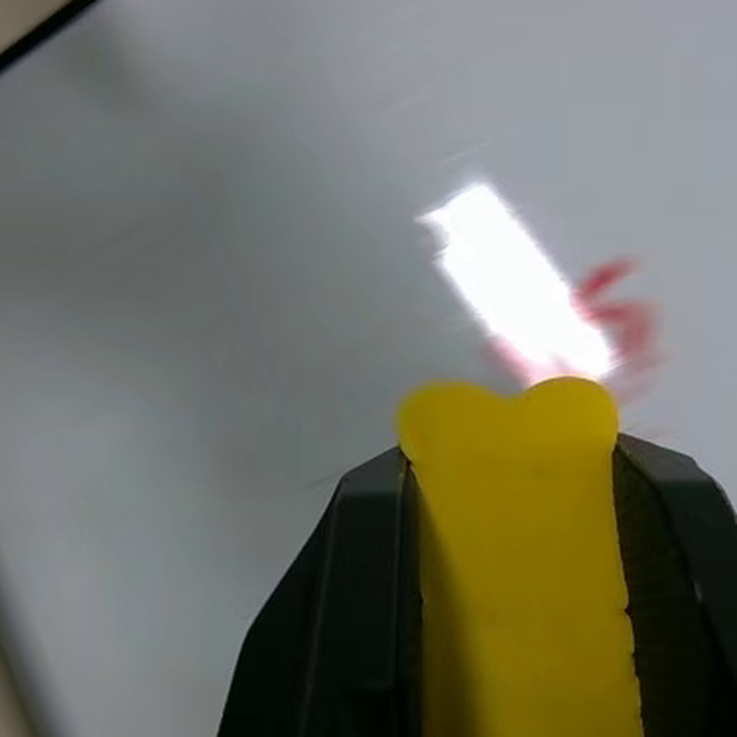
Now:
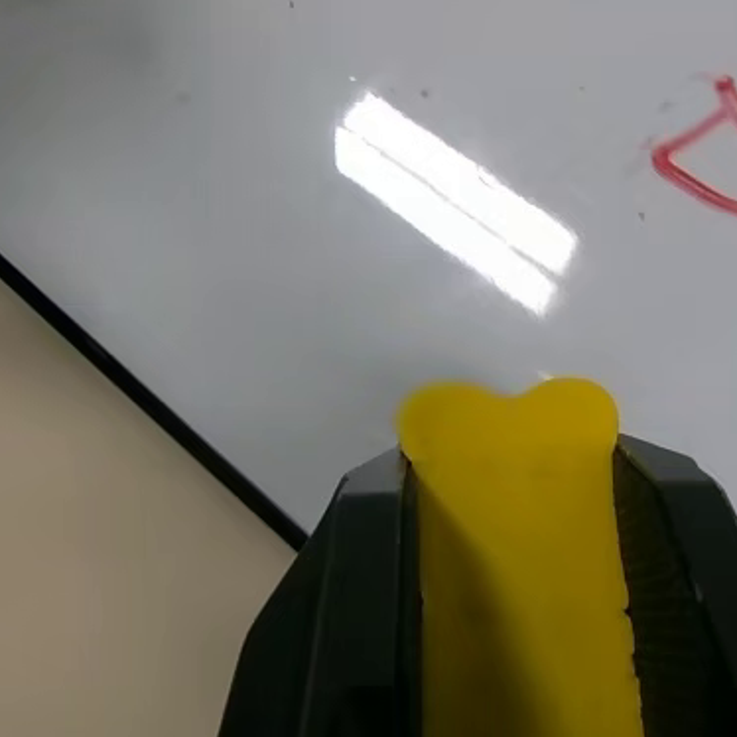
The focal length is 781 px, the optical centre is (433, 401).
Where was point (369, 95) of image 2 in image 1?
hidden
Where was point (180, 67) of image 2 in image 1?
[335, 455]
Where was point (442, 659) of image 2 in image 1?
moved
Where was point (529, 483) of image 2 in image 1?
moved
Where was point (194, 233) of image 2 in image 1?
hidden
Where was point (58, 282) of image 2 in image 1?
[69, 687]
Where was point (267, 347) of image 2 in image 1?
out of view
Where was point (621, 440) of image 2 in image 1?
on the gripper
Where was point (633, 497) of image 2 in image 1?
on the gripper
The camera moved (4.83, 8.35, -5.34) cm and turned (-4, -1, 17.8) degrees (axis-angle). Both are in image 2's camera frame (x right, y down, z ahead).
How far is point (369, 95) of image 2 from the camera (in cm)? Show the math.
Same point in image 1: hidden, so can't triangulate
Estimated depth ~ 17.3 cm
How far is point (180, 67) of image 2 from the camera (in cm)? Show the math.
Same point in image 1: (335, 455)
Lens distortion: small
Without the rotation = (335, 455) rotated by (4, 1, -17.8) degrees = (362, 426)
Disparity in y = 426 - 67 = 359 px
Pixels from centre = 426 - 401 = 25 px
Depth = (focal length * move down - pixels from centre * move ahead) / disparity = (781 * 8.35 - 25 * (-5.34)) / 359 = (6521.35 - (-133.5)) / 359 = 6654.85 / 359 = 18.5 cm
